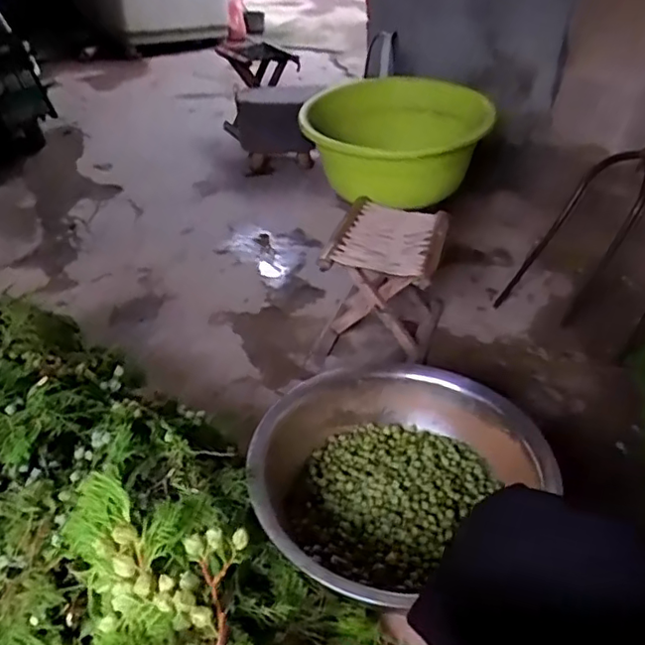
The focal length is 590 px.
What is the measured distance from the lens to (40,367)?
3.111 feet

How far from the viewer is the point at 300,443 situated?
1.07 meters

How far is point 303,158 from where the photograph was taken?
84.04 inches

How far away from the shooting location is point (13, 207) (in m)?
1.88

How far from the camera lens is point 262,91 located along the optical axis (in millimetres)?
2259

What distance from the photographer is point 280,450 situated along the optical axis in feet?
3.47

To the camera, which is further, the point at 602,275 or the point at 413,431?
the point at 602,275

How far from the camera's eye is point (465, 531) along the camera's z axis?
3.109 ft

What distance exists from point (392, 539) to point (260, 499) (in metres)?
0.23

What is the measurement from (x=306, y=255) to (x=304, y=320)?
317 mm

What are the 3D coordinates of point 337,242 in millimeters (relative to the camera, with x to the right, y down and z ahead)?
(31, -161, 1197)

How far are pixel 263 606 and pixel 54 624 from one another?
0.800ft

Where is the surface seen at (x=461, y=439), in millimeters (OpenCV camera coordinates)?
(248, 207, 1057)

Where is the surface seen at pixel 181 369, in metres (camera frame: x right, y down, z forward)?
(-0.304, 0.101, 1.279)

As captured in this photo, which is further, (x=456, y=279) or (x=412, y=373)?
(x=456, y=279)

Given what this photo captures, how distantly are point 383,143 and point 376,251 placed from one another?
690 millimetres

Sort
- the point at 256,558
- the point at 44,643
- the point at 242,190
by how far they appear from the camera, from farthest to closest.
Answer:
the point at 242,190
the point at 256,558
the point at 44,643

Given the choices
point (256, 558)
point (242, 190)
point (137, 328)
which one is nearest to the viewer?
point (256, 558)

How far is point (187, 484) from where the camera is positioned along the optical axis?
79.3 centimetres

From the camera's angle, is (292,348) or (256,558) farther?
(292,348)

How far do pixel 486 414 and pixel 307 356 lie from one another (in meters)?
0.44

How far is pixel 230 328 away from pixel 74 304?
0.42 m

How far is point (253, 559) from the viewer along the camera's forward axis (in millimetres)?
801
